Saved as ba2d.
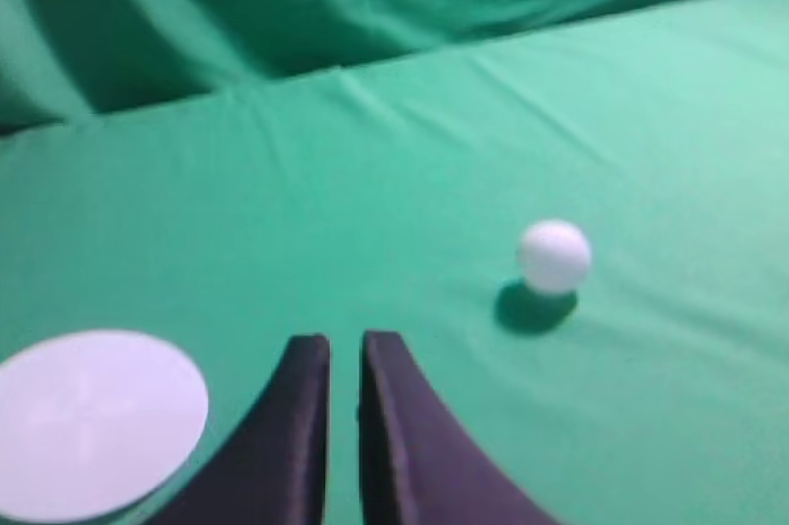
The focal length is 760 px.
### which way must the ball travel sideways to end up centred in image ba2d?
left

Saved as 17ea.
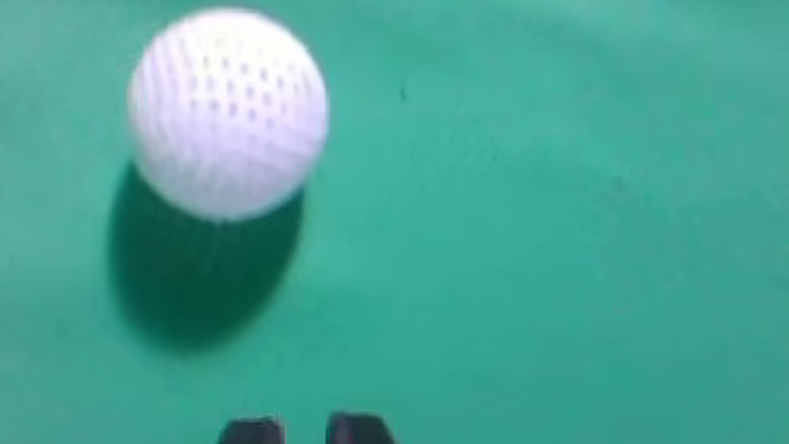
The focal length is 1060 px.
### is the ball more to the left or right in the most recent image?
left

